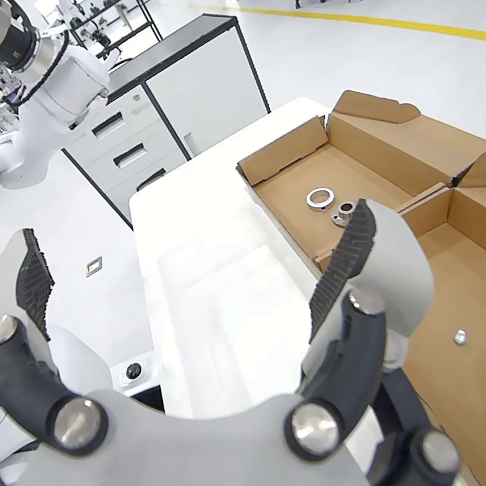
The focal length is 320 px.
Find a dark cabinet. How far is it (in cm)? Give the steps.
Pixel: (190, 72)
Edge pixels: (86, 176), (247, 47)
Size in the image = sqrt((247 - 86)**2 + (176 - 47)**2) = 206 px
Real size ~ 71.4 cm
Depth = focal length * real size / size in the image = 320 * 71.4 / 206 = 110.9 cm
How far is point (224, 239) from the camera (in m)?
0.64
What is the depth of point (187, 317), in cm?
54.7
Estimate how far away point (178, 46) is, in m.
1.03
